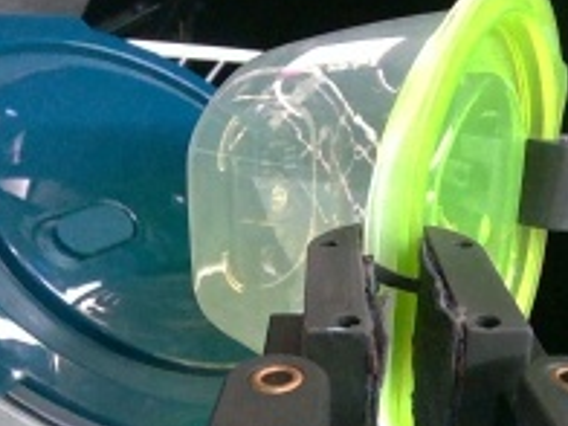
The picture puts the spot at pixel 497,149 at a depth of 7 in.
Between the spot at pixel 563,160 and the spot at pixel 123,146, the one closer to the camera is the spot at pixel 563,160.
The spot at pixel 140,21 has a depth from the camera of 61 in.
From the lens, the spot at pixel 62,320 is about 6 in away.
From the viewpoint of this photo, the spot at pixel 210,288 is 6 in away.
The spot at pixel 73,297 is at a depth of 6 in.
